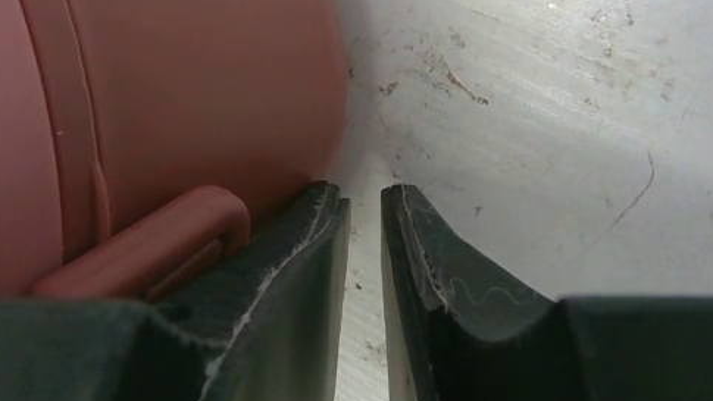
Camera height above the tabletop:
14.9 cm
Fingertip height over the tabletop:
2.4 cm
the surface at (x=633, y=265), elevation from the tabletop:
0.0 cm
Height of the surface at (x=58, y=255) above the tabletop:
9.3 cm
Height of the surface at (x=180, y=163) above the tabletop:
6.9 cm
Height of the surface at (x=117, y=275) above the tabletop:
9.2 cm
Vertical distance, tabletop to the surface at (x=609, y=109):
0.0 cm
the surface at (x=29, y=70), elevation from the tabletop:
9.3 cm
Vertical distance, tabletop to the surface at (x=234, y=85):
5.3 cm
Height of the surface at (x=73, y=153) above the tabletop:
8.9 cm
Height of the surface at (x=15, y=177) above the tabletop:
9.7 cm
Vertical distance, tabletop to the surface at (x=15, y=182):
9.8 cm
